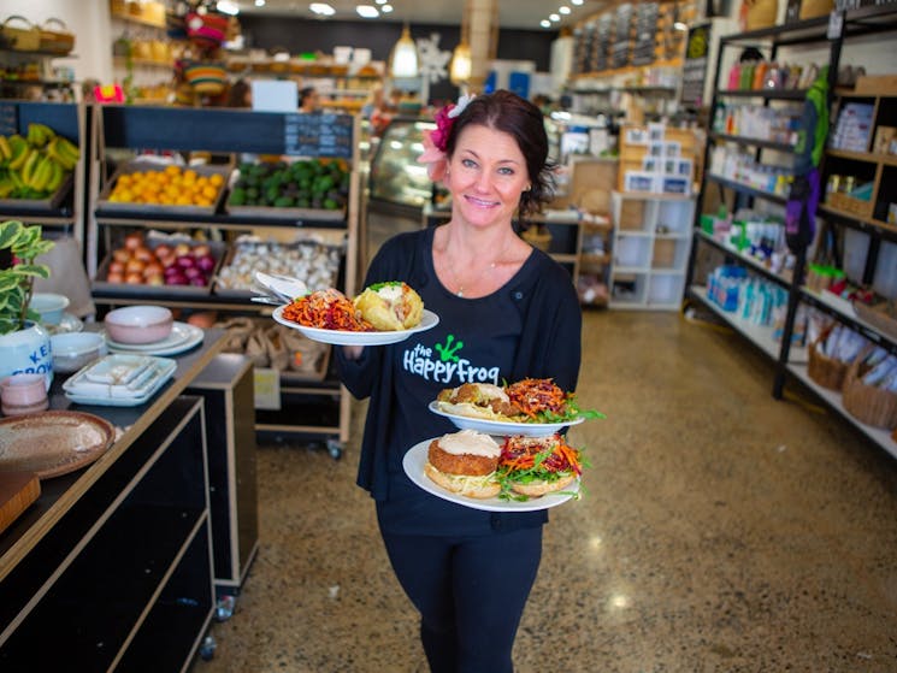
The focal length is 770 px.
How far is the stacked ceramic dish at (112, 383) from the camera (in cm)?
190.7
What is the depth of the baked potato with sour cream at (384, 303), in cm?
165.3
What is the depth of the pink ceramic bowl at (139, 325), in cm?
227.0
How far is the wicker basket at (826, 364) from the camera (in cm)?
473.0
